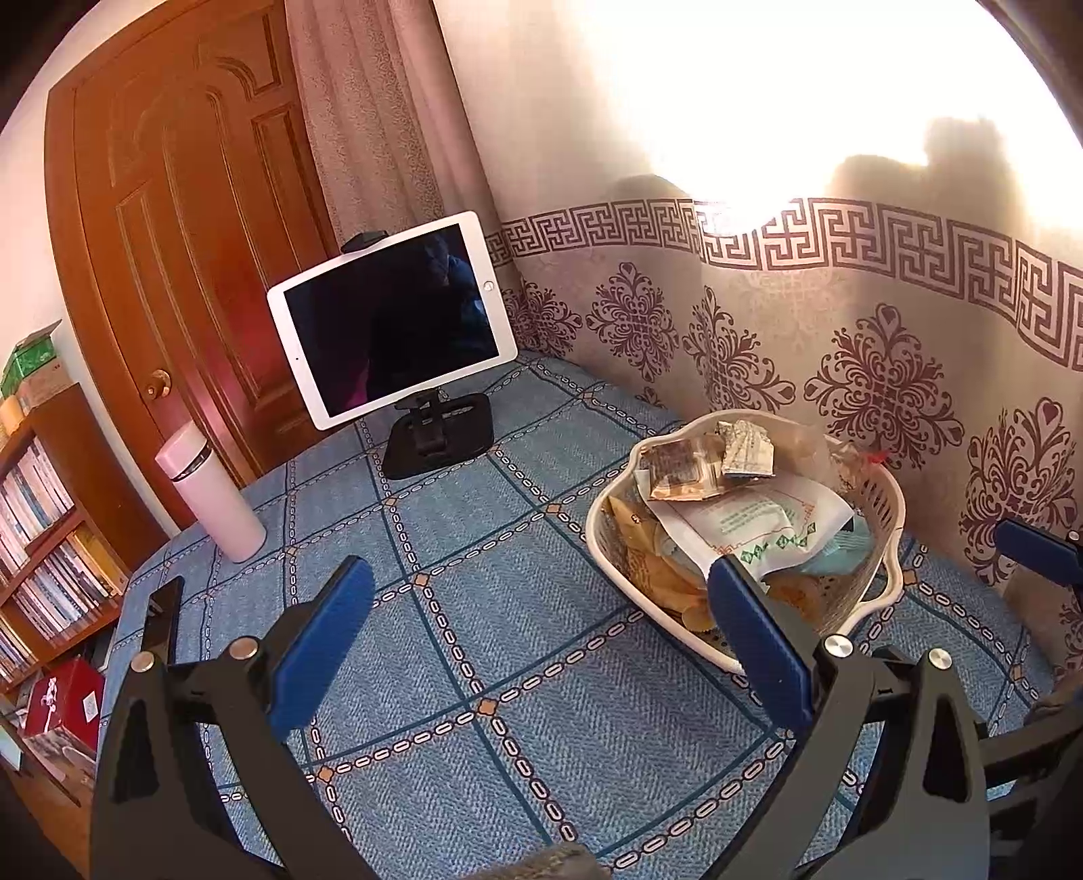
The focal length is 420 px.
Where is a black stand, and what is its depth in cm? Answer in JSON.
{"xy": [438, 432], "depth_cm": 45.9}
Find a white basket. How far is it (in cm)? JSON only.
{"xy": [881, 502], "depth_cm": 18.4}
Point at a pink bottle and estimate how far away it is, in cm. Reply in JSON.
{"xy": [189, 462], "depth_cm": 32.1}
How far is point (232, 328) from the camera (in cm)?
77.5
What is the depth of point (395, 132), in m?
0.48
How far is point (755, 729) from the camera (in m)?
0.16
